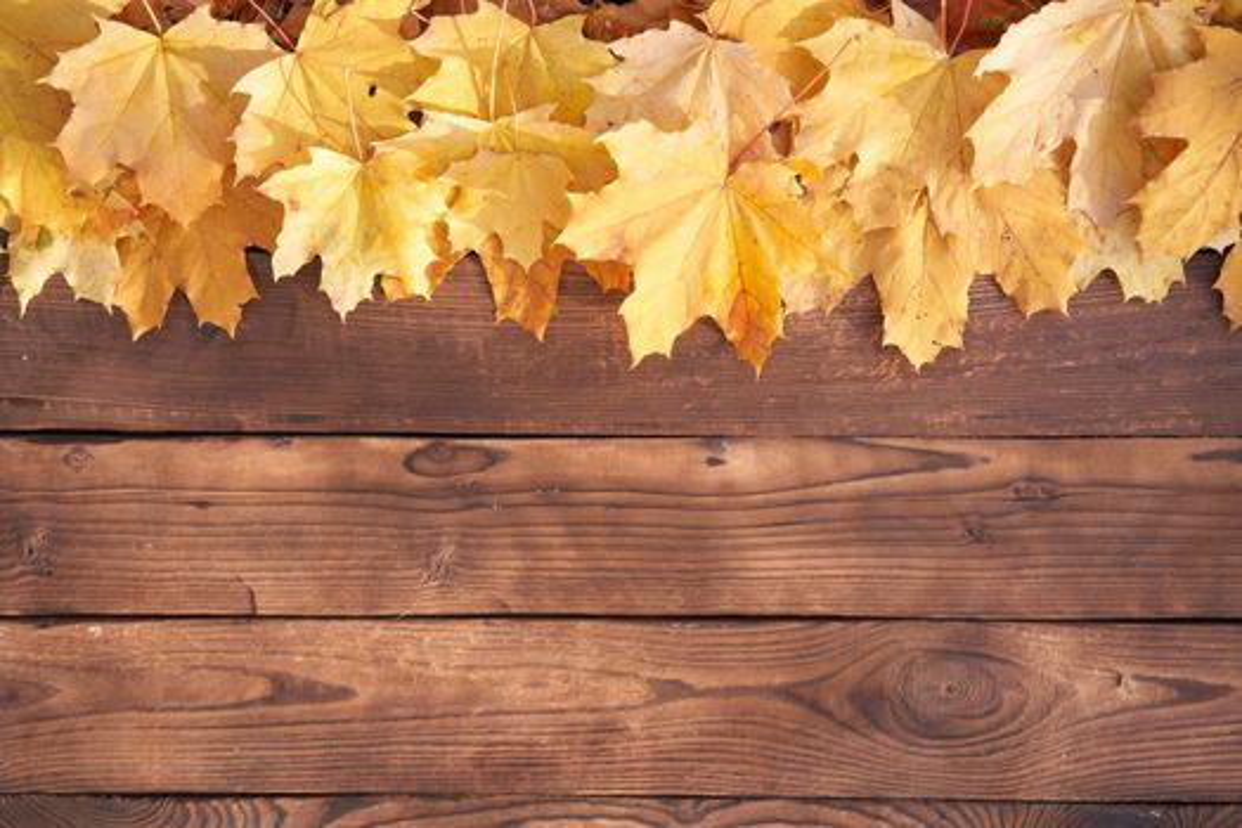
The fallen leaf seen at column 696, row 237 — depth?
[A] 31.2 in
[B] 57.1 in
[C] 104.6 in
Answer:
B
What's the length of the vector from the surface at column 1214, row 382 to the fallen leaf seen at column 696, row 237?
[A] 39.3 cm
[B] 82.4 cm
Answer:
A
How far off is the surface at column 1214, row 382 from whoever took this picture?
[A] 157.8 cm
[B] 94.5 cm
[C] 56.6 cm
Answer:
A
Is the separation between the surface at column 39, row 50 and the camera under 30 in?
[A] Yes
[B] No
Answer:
B
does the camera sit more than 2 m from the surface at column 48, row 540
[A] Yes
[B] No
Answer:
B
